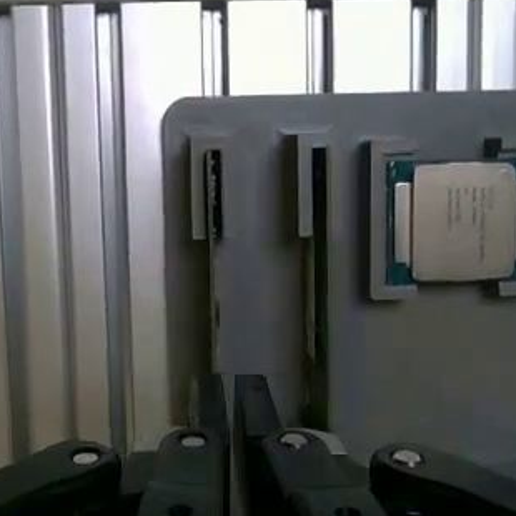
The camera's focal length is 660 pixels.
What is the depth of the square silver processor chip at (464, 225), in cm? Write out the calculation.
Physical size ≈ 4.2 cm
Edges: (464, 163), (464, 280)
Apparent size = 280 - 163 = 117 px
Depth = focal length × physical size / apparent size = 660 × 4.2 / 117 = 23.7 cm
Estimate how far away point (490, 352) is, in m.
0.252
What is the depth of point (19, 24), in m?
0.245
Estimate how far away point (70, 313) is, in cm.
25.5
